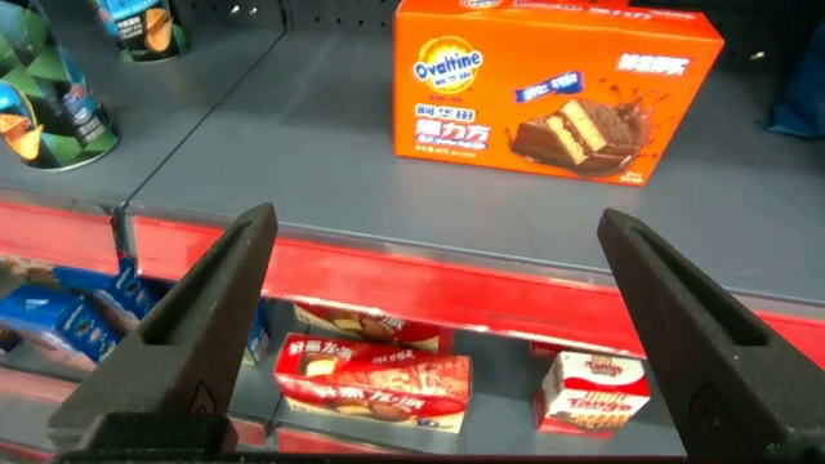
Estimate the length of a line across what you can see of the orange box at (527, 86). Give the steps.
Physical span ≈ 18.0 cm
Edges: (394, 74), (689, 101)
Apparent span = sqrt((689 - 394)^2 + (101 - 74)^2) = 296 px
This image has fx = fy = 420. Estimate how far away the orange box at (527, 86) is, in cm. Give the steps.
Distance = focal length * physical span / apparent span = 420 * 18.0 / 296 = 25.5 cm
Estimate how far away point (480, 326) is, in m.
0.263
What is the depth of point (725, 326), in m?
0.083
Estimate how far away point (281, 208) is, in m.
0.277
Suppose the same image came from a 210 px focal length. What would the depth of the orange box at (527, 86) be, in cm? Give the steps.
Distance = focal length * physical span / apparent span = 210 * 18.0 / 296 = 12.8 cm
